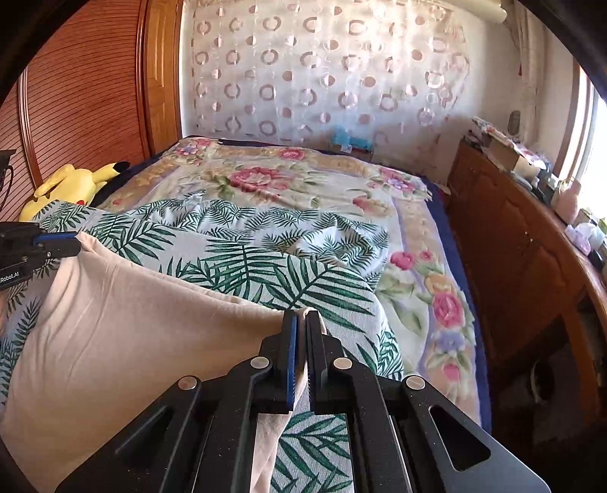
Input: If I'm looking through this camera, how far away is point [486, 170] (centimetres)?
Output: Somewhere near 107.6 cm.
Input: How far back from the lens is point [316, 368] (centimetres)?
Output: 7.6 cm, roughly.
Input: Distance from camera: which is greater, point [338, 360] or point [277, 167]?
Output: Point [277, 167] is further.
